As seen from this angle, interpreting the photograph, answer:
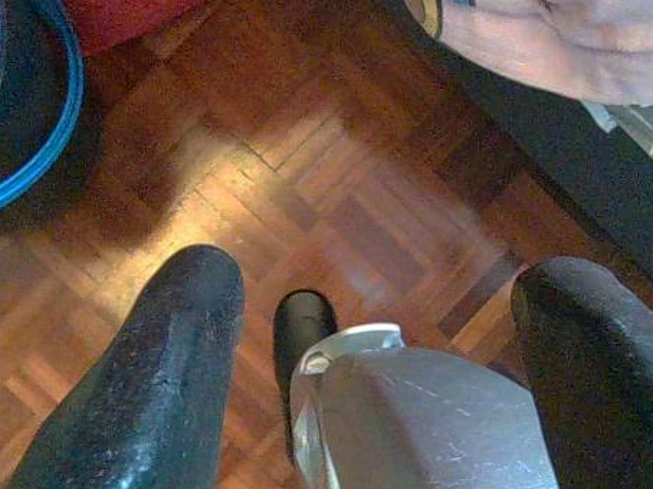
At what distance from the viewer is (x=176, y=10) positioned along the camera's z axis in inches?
23.88

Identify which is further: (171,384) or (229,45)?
(229,45)

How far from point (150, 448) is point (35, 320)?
65.3 centimetres

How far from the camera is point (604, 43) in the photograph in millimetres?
337

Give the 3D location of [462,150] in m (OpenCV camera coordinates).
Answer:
(0.153, -0.107, 0.657)

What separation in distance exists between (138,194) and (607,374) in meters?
0.623

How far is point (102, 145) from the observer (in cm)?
63.7

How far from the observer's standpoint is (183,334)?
0.071 meters

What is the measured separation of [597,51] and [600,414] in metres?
0.337

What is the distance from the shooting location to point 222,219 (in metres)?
0.645

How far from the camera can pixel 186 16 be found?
64.0 cm

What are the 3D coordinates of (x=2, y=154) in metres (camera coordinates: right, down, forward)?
(-0.215, -0.060, 0.387)

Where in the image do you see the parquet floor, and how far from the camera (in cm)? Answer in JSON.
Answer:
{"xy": [302, 167], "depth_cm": 64.9}

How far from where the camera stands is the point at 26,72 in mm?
395

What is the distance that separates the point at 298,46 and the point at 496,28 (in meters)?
0.309

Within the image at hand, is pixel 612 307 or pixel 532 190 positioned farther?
pixel 532 190

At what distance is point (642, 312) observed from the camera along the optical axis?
0.077 m

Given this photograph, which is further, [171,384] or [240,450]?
[240,450]
